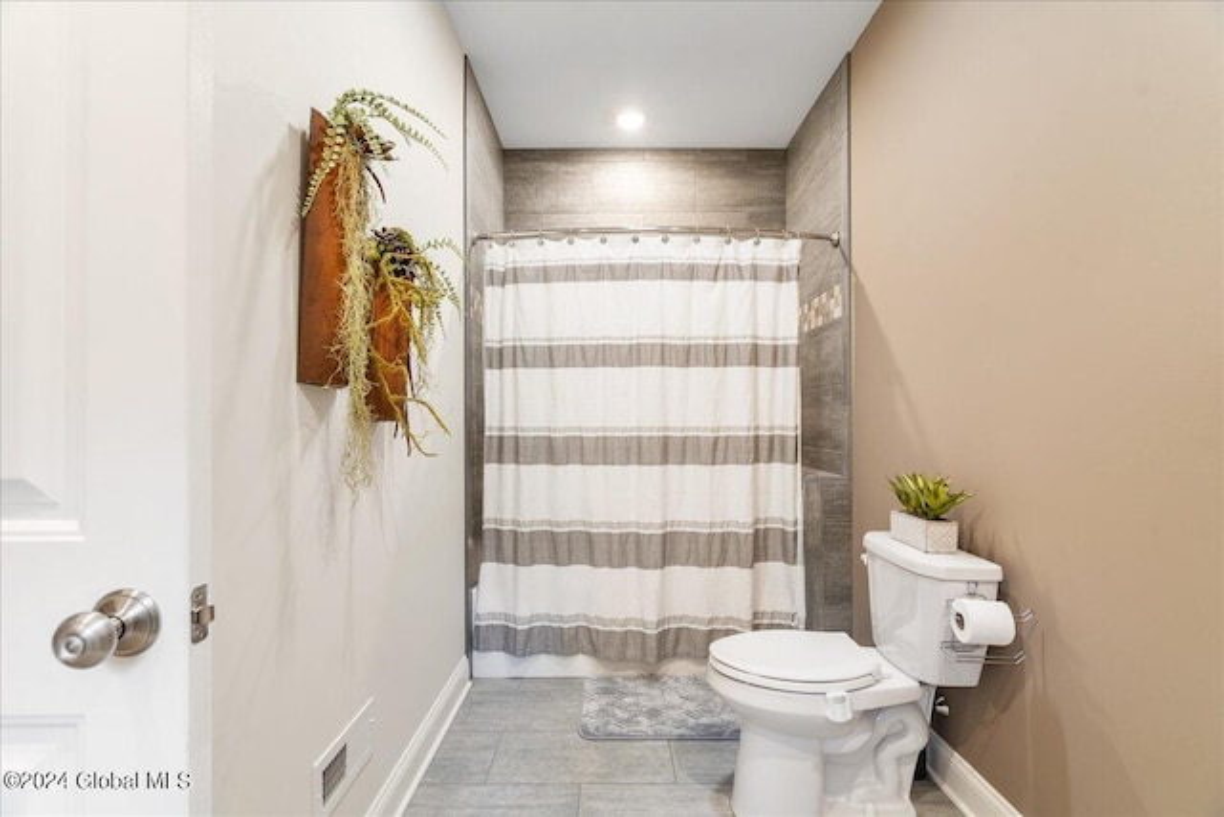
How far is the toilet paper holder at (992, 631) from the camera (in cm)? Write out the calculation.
Edge pixels: (947, 606), (1032, 618)
True size ≈ 21.7 cm
Size in the image = √((1032 − 947)² + (618 − 606)²) = 86 px
Focal length ≈ 560 px
Distance from the camera = focal length × true size ÷ size in the image = 560 × 21.7 ÷ 86 = 141.3 cm
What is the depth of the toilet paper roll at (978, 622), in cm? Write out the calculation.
Edge pixels: (949, 623), (1015, 623)
True size ≈ 15.8 cm
Size in the image = 1015 − 949 = 66 px
Distance from the camera = focal length × true size ÷ size in the image = 560 × 15.8 ÷ 66 = 134.1 cm
